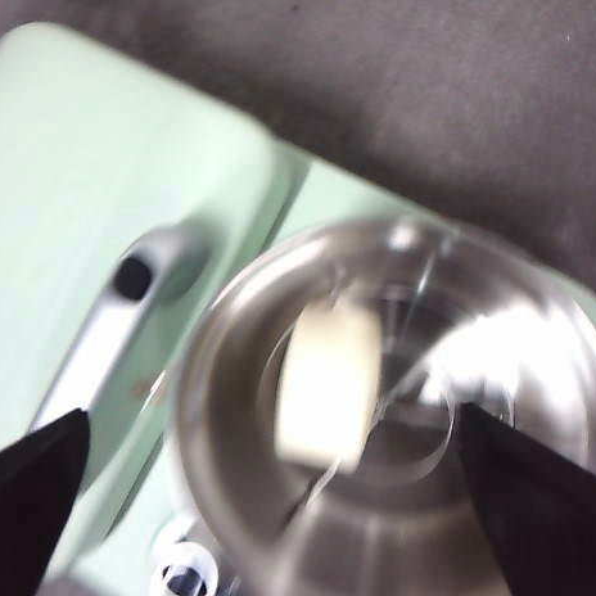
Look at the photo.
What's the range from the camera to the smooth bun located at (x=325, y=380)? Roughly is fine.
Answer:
21 cm
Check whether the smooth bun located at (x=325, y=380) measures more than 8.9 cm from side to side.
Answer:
no
